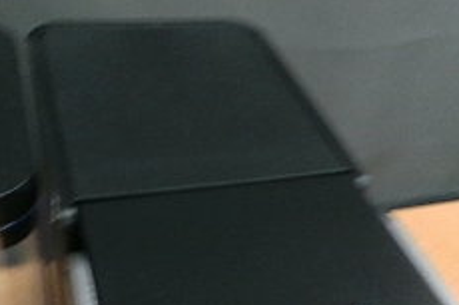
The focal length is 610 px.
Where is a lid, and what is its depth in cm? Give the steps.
Position in the image: (168, 106)
Edges: (45, 115), (295, 86)
Size in the image = sqrt((295 - 45)**2 + (115 - 86)**2) = 252 px
Actual size ~ 11.3 cm
Depth = focal length * actual size / size in the image = 610 * 11.3 / 252 = 27.4 cm
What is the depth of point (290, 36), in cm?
53.3
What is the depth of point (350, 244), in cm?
21.3
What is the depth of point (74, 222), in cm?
20.6
